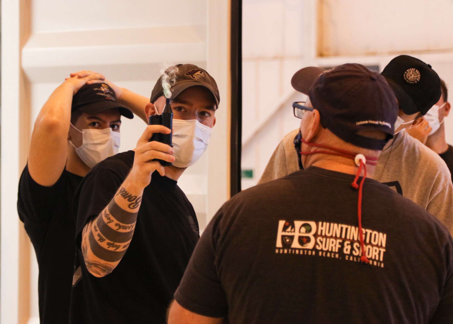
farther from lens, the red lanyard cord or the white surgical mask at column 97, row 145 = The white surgical mask
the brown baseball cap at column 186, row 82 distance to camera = 5.5 ft
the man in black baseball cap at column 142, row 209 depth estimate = 5.4 ft
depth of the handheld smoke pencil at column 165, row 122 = 4.9 ft
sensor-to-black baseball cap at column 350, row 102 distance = 4.2 ft
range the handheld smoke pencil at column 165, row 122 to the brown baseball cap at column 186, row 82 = 0.8 ft
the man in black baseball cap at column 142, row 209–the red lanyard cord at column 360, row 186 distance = 2.1 ft
